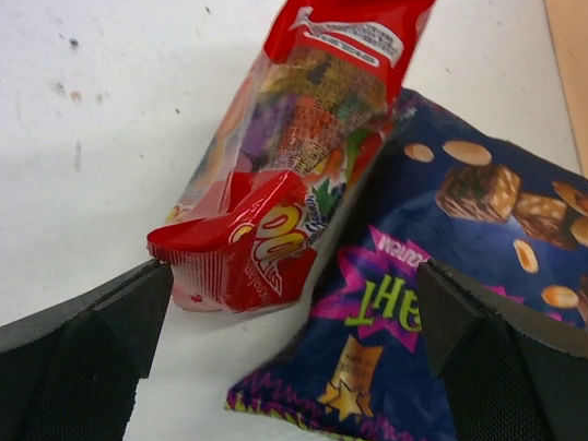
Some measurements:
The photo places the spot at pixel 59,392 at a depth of 8.6 centimeters.
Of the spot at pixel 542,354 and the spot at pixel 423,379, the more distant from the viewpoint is the spot at pixel 423,379.
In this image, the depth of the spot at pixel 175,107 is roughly 28.4 centimeters.
